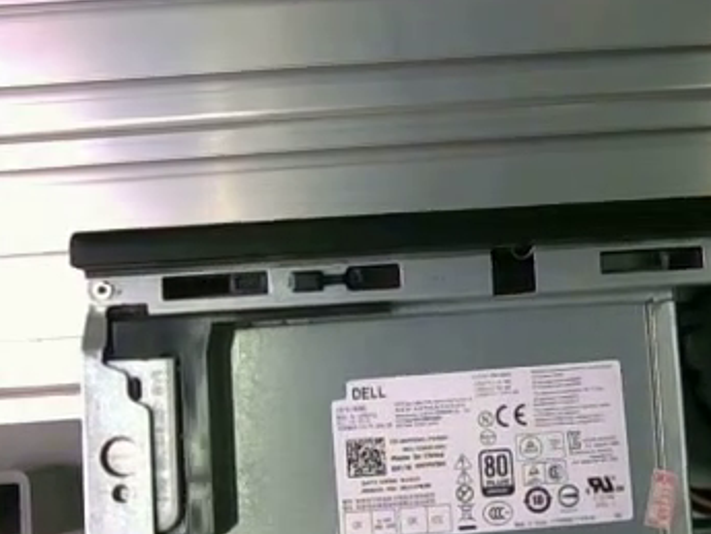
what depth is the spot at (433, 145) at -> 38.9 centimeters
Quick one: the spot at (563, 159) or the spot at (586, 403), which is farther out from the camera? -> the spot at (563, 159)
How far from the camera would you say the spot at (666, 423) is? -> 20.6 centimeters
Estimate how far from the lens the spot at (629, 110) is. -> 38.4 centimeters
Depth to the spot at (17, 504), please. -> 36.0 centimeters
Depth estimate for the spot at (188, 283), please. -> 21.3 centimeters
